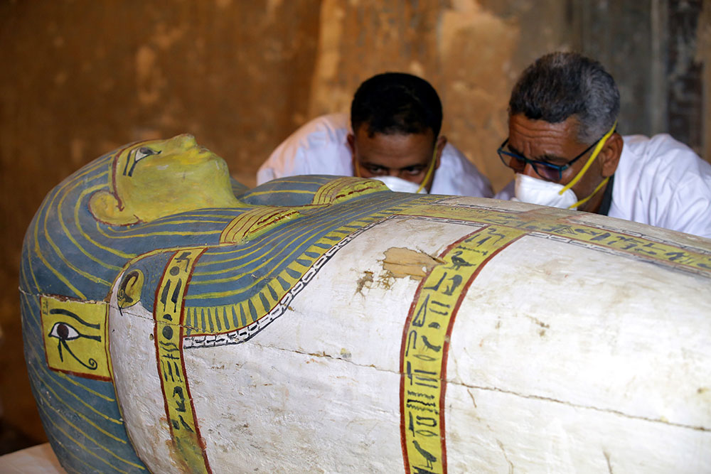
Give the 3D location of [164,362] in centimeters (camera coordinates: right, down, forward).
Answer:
(-46, 31, 165)

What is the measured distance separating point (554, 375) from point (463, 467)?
0.26m

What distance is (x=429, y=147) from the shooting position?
110 inches

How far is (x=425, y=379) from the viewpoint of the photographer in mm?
1311

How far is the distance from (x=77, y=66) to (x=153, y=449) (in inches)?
163

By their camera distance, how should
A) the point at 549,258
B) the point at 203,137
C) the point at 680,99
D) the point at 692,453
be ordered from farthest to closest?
1. the point at 203,137
2. the point at 680,99
3. the point at 549,258
4. the point at 692,453

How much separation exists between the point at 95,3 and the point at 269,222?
401 centimetres

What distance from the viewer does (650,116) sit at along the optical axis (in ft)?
14.1

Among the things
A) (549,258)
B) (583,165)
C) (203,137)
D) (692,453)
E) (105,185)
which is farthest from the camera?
(203,137)

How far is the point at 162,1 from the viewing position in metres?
4.97

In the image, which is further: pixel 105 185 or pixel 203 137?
pixel 203 137

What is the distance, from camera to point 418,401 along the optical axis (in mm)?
1322

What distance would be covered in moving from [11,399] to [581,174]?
507cm

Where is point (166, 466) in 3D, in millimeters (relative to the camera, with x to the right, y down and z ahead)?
(-485, 591, 1749)

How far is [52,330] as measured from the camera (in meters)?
1.87

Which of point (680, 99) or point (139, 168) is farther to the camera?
point (680, 99)

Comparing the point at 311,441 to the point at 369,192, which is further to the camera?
the point at 369,192

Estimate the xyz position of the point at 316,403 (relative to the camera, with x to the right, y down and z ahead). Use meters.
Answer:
(-0.08, 0.35, 1.45)

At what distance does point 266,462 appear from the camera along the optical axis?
156 cm

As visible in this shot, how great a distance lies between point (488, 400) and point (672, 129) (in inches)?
144

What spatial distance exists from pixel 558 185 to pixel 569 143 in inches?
6.0

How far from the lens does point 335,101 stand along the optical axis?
174 inches

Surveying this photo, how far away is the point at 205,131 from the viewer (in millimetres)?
5090
